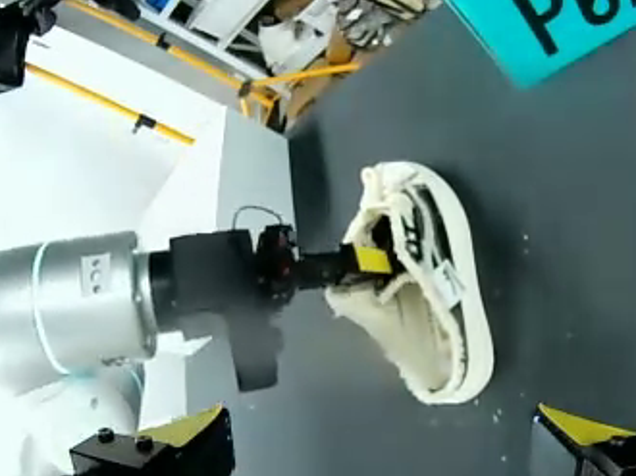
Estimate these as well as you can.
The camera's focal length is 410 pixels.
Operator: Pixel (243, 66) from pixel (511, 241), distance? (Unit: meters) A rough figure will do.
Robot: roughly 2.45 m
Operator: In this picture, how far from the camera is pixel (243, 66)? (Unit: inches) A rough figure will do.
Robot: Close to 95 in.
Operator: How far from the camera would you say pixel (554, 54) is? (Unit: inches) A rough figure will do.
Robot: About 13 in from the camera.
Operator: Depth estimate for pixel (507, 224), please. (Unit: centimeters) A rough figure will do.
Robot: It's about 35 cm away.
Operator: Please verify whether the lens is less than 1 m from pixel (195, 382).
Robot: yes
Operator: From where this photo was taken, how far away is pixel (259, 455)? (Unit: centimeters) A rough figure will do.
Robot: I'd say 52 cm.
